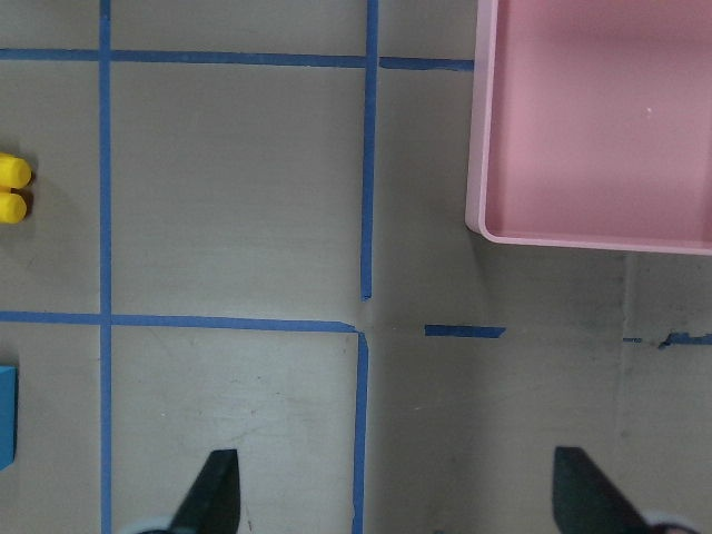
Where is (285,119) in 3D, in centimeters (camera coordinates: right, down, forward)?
(-7.1, -12.9, 46.2)

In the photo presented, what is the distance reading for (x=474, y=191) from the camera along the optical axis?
40.8 cm

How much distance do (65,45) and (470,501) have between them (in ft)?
1.830

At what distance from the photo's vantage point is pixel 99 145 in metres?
0.467

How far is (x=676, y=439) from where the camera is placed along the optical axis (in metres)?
0.489

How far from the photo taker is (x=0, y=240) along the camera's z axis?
1.568ft

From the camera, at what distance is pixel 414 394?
0.487 m

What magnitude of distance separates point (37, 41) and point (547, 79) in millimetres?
450

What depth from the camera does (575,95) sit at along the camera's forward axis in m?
0.453

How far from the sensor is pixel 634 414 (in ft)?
1.598

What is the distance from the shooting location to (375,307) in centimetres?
47.9

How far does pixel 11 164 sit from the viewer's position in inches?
17.58

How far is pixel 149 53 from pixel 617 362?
1.661ft

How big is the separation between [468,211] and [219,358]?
10.38 inches

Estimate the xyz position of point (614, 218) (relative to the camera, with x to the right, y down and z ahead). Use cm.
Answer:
(22.3, -4.2, 46.6)

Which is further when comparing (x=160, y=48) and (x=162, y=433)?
(x=162, y=433)

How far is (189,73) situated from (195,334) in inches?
9.23

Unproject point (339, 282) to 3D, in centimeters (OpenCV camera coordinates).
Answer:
(-2.3, 1.5, 47.7)

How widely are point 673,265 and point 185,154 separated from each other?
452 millimetres
